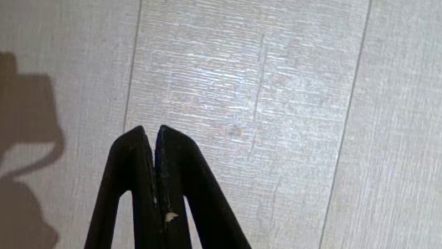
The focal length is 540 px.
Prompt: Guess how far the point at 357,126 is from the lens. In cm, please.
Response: 52.7

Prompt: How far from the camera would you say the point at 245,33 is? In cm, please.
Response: 49.4

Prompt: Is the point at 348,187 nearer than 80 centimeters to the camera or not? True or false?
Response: true

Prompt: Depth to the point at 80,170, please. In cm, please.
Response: 48.4

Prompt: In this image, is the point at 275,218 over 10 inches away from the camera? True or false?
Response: true

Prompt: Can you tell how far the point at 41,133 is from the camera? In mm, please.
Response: 472

